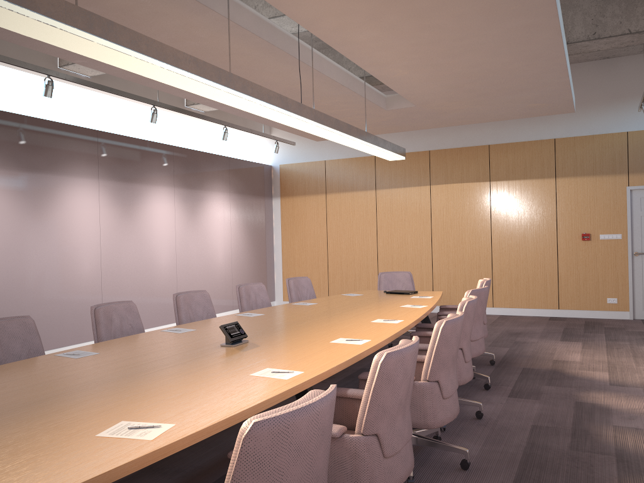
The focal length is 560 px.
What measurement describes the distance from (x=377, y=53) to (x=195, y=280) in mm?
5826

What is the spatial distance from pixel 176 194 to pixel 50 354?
5914 millimetres

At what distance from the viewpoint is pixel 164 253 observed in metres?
8.94

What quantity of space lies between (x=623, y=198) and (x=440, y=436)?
6.80 m

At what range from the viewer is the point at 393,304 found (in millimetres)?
5680

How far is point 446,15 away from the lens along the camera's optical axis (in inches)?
165

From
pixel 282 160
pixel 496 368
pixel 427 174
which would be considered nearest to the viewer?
pixel 496 368

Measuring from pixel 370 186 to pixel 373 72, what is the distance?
543 cm

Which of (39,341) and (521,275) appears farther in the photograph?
(521,275)

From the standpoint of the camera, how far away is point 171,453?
1920 mm

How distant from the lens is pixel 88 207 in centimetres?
763

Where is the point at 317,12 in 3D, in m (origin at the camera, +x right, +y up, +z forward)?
(-0.03, 1.67, 4.08)

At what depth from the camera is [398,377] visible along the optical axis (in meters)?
2.45

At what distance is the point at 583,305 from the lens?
9.34 m

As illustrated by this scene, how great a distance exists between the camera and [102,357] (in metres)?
3.41

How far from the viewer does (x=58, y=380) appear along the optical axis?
2.86m

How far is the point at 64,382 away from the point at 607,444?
3427mm

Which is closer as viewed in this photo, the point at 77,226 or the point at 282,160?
the point at 77,226

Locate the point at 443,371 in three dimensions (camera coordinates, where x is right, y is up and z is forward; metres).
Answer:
(0.72, -0.76, 3.28)

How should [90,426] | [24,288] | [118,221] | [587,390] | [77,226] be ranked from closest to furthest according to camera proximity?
[90,426]
[587,390]
[24,288]
[77,226]
[118,221]

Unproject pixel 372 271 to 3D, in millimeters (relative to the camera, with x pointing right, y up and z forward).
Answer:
(997, -588, 10986)

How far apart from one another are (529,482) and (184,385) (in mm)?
2062

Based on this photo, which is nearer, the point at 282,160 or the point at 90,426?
the point at 90,426
